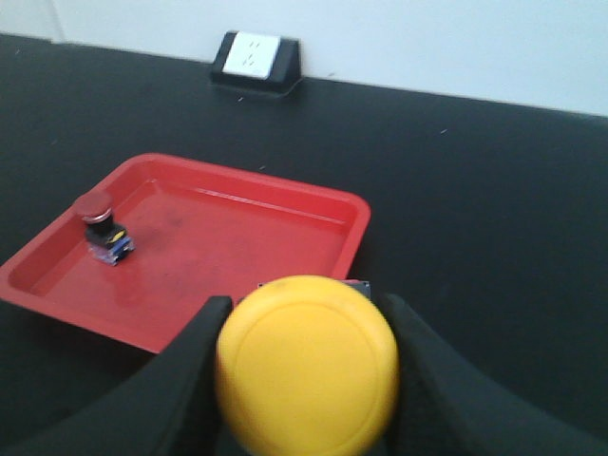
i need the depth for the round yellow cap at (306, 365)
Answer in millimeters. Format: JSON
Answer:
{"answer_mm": 87}
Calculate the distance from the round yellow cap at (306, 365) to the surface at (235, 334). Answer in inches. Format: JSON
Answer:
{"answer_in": 0.6}
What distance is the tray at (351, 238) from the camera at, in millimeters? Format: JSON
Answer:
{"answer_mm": 494}
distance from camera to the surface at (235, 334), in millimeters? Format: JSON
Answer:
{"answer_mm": 91}
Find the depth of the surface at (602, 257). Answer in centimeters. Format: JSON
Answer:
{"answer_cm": 51.2}
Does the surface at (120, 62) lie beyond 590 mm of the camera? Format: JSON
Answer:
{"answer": true}
